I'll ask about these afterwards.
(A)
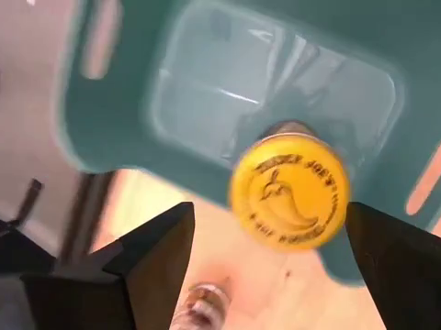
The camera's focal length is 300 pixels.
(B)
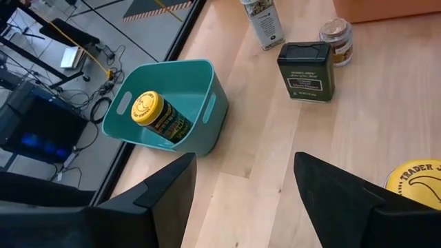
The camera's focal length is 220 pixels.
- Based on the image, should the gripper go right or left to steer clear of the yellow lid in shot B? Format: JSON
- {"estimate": "right"}
